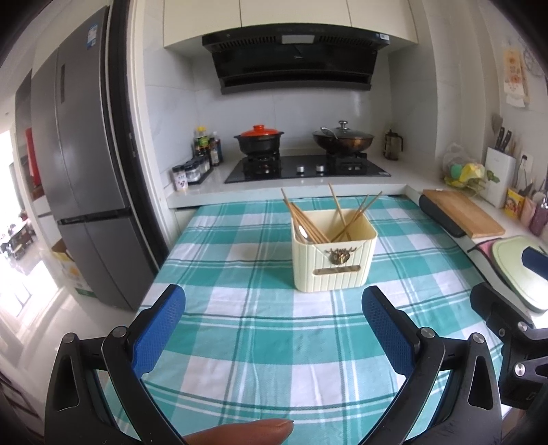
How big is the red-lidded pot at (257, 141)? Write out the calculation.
Real span ≈ 20.2 cm
Edge pixels: (238, 142), (280, 137)
Apparent span = √((280 - 238)² + (142 - 137)²) = 42 px
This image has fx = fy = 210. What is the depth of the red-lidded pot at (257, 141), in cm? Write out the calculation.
Depth = focal length × real span / apparent span = 210 × 20.2 / 42 = 101.0 cm
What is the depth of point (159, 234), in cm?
83.4
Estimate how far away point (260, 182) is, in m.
0.867
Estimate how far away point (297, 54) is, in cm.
82.7
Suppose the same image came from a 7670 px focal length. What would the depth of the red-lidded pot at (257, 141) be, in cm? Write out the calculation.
Depth = focal length × real span / apparent span = 7670 × 20.2 / 42 = 3688.9 cm
